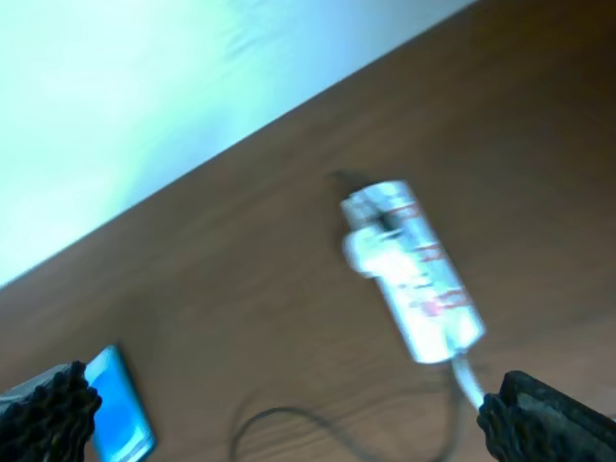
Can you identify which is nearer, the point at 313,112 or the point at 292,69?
the point at 292,69

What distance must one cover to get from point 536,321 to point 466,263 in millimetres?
86

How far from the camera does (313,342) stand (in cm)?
49.0

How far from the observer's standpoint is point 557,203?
453 millimetres

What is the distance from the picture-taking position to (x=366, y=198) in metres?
0.504

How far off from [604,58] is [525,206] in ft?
0.663

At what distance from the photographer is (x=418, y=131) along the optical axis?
1.783ft

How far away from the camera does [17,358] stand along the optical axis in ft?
2.121

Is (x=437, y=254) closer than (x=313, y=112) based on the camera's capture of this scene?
Yes

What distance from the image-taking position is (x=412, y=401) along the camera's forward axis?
16.96 inches

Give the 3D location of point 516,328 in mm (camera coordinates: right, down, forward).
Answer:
(204, 95, 423)

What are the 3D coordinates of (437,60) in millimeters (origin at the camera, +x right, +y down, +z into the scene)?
(172, -228, 574)

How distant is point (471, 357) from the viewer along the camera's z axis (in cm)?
42.7

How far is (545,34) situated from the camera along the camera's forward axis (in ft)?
1.742

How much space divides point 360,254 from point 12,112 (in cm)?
42.7

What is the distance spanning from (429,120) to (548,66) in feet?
0.483

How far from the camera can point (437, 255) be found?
45.3 centimetres

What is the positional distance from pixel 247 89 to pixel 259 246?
0.212 metres

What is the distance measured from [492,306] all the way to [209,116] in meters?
0.427

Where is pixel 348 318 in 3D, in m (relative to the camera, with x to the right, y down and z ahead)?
(0.046, 0.099, 0.486)

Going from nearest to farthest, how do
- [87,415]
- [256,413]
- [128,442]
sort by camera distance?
[87,415] → [256,413] → [128,442]

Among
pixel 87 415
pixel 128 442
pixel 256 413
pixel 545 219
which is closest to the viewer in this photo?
pixel 87 415

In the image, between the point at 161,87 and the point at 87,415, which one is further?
the point at 161,87
